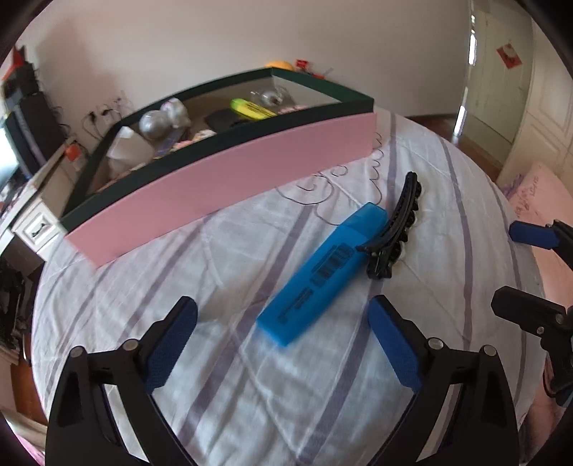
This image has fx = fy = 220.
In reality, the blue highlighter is 2.4 cm wide.
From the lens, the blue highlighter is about 11.5 cm away.
